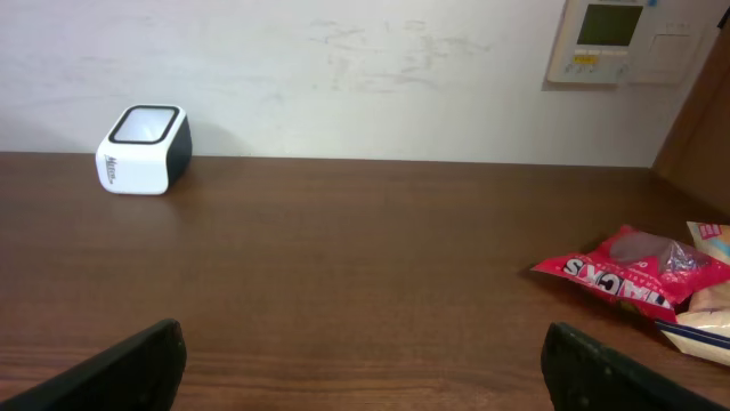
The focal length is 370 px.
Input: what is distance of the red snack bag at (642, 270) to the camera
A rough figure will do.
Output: About 33 cm.
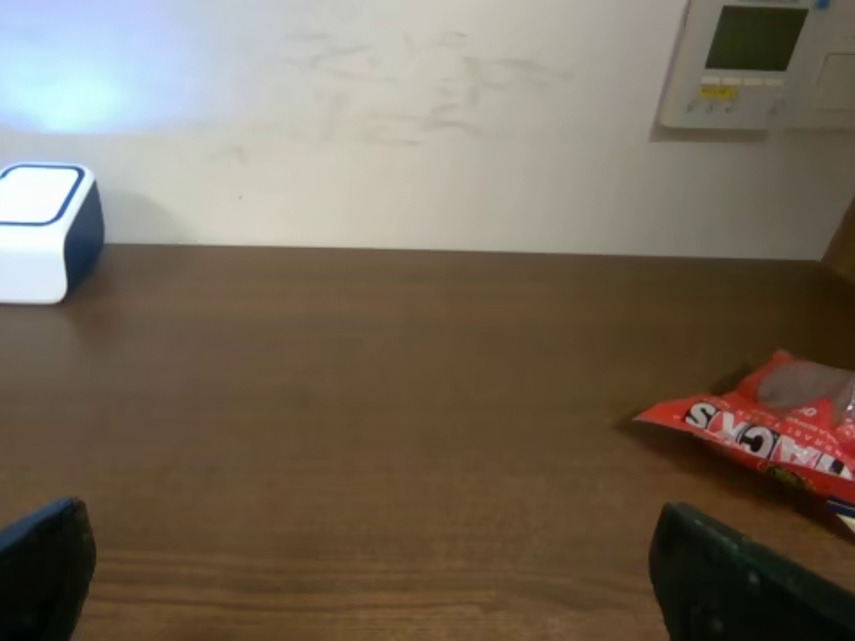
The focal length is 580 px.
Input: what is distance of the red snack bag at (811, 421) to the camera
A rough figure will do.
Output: About 32 cm.
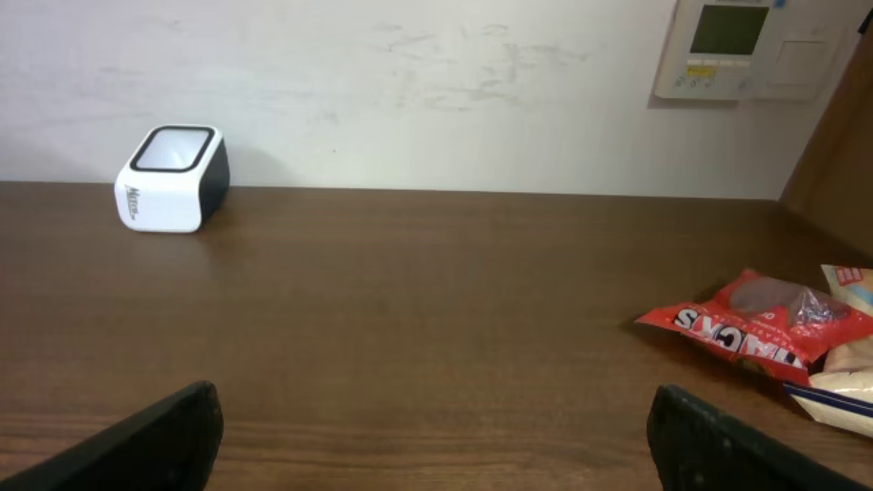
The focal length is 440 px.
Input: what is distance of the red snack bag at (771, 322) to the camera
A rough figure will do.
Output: About 33 cm.
